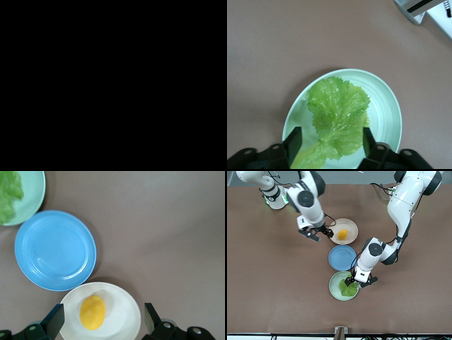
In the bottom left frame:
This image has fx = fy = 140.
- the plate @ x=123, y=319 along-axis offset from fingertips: 7.5 inches
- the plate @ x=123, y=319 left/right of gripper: right
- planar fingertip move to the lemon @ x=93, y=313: left 1.3 inches, then down 3.4 inches
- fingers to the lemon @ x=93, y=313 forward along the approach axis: 5.4 inches
